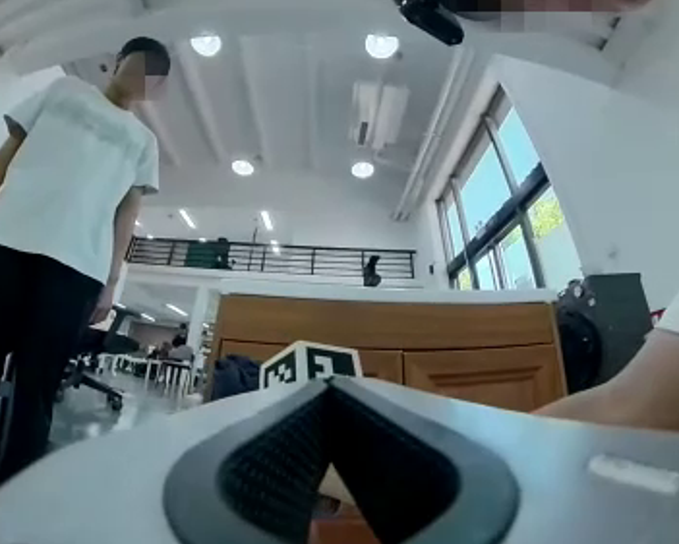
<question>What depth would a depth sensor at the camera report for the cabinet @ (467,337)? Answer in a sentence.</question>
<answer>The distance between the lens and the cabinet @ (467,337) is 0.45 meters.</answer>
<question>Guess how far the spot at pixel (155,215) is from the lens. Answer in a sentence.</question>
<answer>The camera is separated from the spot at pixel (155,215) by 6.68 meters.</answer>
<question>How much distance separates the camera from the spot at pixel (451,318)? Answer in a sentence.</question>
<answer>In this image, the depth of the spot at pixel (451,318) is roughly 0.46 meters.</answer>
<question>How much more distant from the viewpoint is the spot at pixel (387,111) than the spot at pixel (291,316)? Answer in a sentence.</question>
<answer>The offset in depth of the spot at pixel (387,111) relative to the spot at pixel (291,316) is 4.57 meters.</answer>
